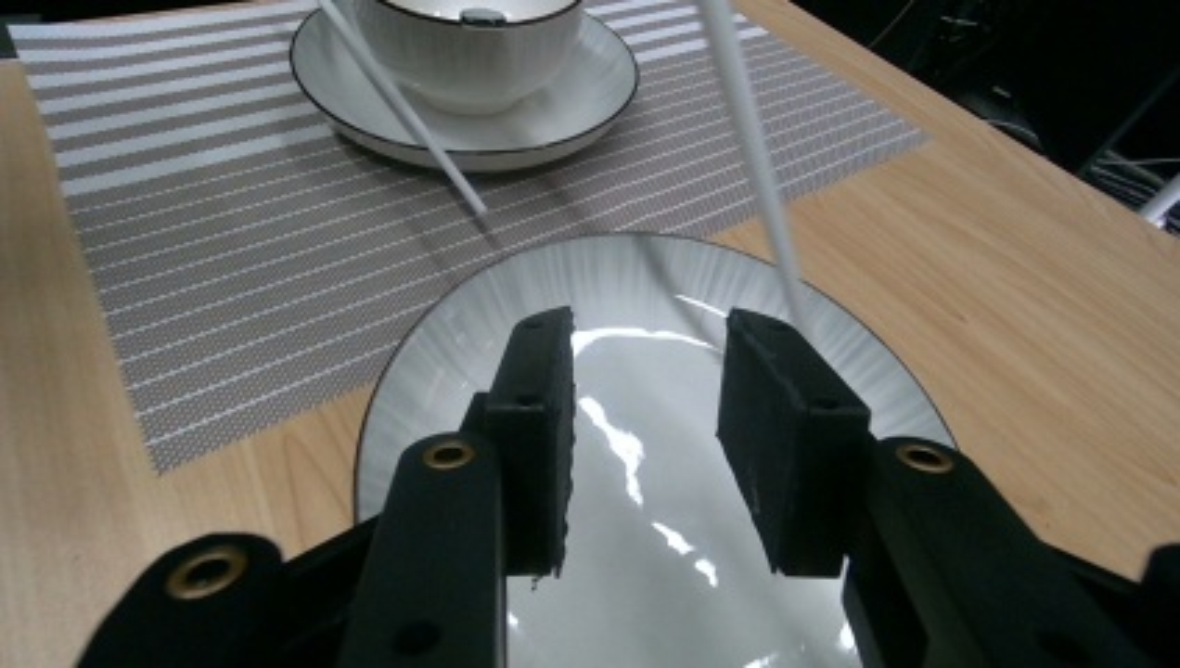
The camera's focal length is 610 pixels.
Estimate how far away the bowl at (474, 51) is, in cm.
28.7
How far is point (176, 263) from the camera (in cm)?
24.4
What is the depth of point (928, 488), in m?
0.06
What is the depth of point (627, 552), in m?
0.19
